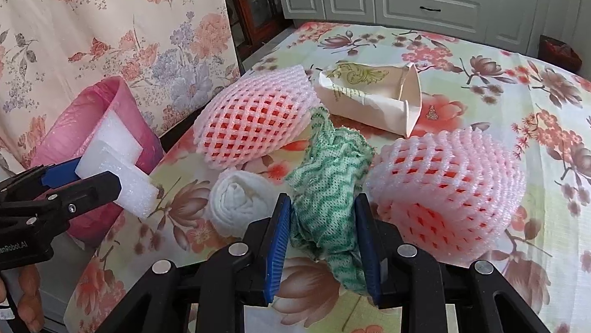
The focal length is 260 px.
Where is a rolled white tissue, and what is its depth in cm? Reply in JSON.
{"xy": [237, 202], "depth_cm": 16.2}
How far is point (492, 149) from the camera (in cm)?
12.2
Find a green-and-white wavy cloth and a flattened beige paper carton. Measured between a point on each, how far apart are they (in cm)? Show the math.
Green-and-white wavy cloth: at (329, 181), depth ≈ 12.0 cm
Flattened beige paper carton: at (374, 98), depth ≈ 22.3 cm
Offset across the image ≈ 7.1 cm
Depth offset = 22.3 - 12.0 = 10.3 cm
Straight-line distance = √(offset across the image² + depth offset²) = √(7.1² + 10.3²) = 12.5 cm
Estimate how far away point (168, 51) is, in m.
0.49
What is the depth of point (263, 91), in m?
0.20
